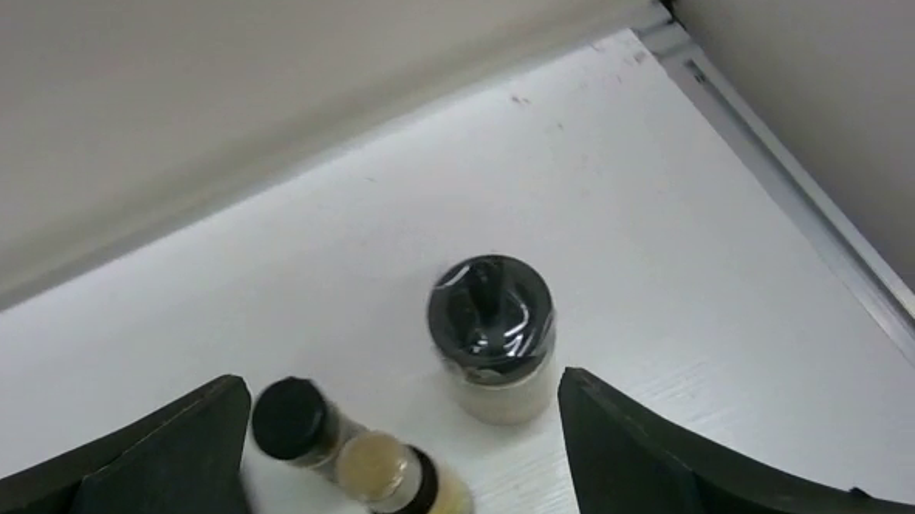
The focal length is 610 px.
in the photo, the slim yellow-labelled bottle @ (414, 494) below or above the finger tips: below
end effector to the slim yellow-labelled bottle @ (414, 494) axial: 0.8 inches
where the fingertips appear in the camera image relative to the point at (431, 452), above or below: above
